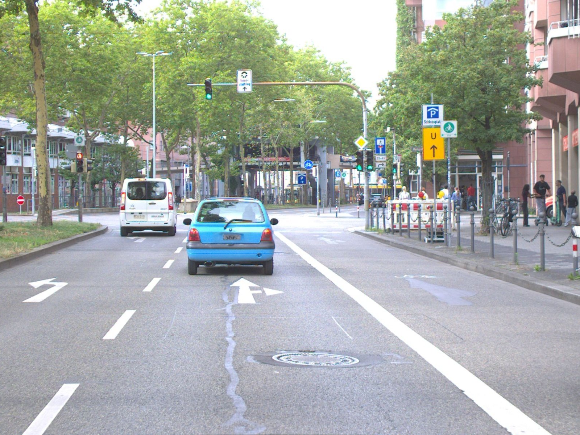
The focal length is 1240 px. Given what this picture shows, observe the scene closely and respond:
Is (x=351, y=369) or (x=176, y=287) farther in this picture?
(x=176, y=287)

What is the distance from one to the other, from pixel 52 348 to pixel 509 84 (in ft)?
90.1

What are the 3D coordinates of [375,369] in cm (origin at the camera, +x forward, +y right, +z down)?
(1051, 72, 128)

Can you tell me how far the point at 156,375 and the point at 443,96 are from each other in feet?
95.9

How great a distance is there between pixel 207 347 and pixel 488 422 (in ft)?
13.8

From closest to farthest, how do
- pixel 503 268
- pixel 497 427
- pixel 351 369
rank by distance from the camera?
pixel 497 427
pixel 351 369
pixel 503 268

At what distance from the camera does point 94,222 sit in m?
41.4

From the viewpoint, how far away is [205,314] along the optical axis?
48.6 feet

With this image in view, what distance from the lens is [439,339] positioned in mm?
12684

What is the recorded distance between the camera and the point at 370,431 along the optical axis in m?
7.85

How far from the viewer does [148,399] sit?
29.2ft

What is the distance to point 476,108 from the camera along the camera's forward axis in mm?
38353

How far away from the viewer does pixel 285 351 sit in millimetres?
11606

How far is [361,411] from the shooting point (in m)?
8.63

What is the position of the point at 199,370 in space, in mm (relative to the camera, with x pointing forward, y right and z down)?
(10339, -751, 1263)

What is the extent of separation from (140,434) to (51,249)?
21.1 meters

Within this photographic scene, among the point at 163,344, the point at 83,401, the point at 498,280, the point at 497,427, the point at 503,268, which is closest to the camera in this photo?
the point at 497,427

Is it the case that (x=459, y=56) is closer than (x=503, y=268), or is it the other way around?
(x=503, y=268)

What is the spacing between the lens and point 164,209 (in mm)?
40975

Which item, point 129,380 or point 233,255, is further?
point 233,255

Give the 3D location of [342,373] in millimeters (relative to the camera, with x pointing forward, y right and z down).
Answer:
(10188, 426, 1273)

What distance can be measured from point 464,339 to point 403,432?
4.81 m

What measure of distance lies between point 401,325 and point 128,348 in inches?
138
